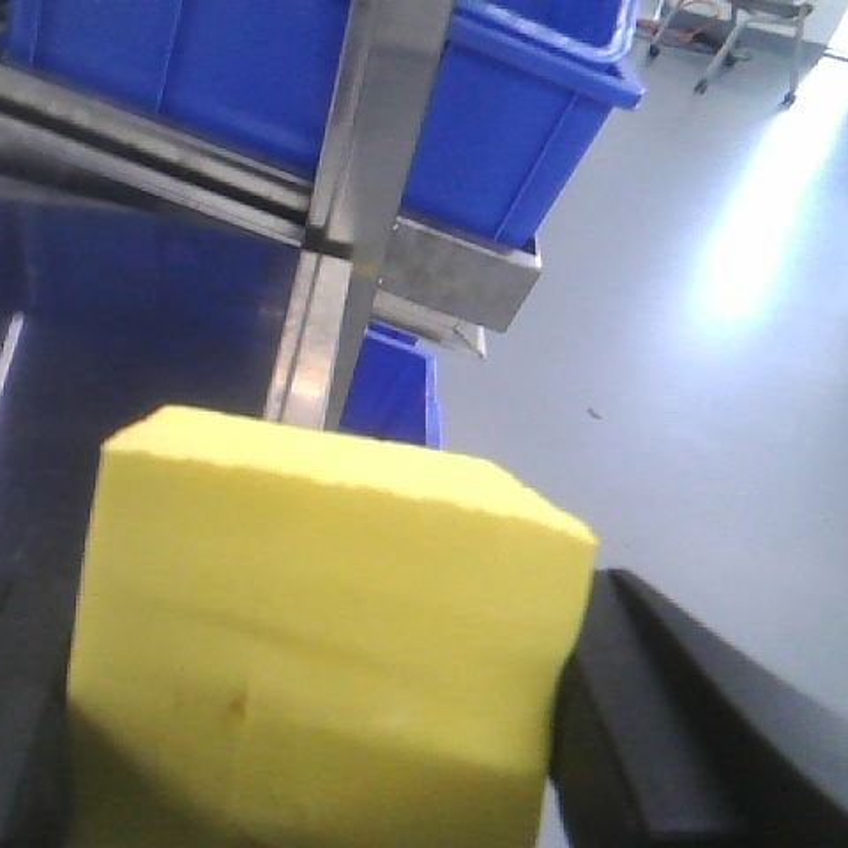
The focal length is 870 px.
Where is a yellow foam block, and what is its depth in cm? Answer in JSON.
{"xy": [329, 622], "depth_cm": 8.5}
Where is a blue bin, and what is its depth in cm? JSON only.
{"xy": [237, 69], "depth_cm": 65.9}
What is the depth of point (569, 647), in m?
0.09
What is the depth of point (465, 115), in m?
0.68
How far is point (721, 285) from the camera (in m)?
3.06
